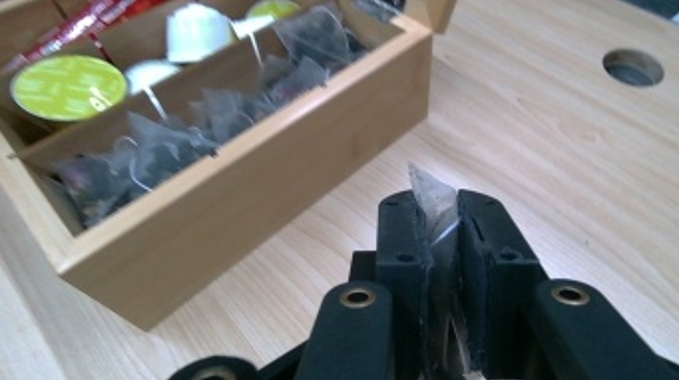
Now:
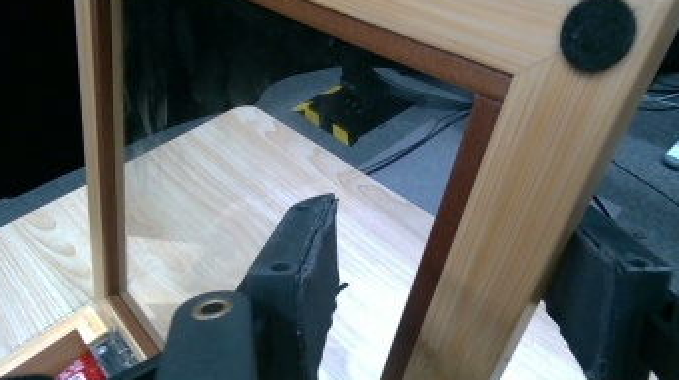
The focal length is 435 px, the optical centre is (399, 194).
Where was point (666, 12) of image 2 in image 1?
out of view
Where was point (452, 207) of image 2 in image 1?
out of view
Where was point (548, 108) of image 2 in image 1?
out of view
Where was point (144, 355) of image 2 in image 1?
out of view
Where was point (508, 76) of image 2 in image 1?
out of view
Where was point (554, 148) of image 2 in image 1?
out of view
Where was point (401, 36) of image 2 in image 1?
out of view
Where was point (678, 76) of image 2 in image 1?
out of view
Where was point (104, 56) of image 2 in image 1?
out of view
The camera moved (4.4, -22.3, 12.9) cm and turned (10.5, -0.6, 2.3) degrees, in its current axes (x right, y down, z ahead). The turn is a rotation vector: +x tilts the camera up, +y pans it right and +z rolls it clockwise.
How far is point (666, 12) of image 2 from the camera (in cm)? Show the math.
In image 1: out of view, so can't triangulate
Depth by eye ≈ 5.2 cm
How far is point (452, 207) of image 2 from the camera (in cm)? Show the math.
In image 1: out of view, so can't triangulate
Depth by eye ≈ 7.3 cm
